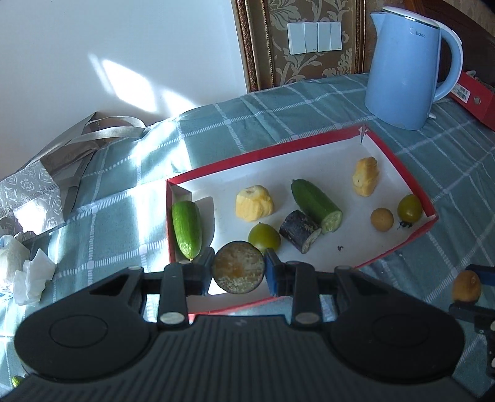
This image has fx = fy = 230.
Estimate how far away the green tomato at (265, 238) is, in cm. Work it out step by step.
True size ≈ 3.5 cm
Endpoints: (252, 228), (278, 248)
Size in the image = √((278 − 252)² + (248 − 228)²) = 33 px
Distance from the camera = focal length × true size / size in the image = 230 × 3.5 / 33 = 24.4 cm
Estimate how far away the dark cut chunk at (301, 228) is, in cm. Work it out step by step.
True size ≈ 3.2 cm
Endpoints: (290, 242), (310, 219)
Size in the image = √((310 − 290)² + (242 − 219)²) = 30 px
Distance from the camera = focal length × true size / size in the image = 230 × 3.2 / 30 = 24.5 cm
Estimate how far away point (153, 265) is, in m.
0.260
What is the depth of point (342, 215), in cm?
24.5
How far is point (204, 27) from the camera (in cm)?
46.3
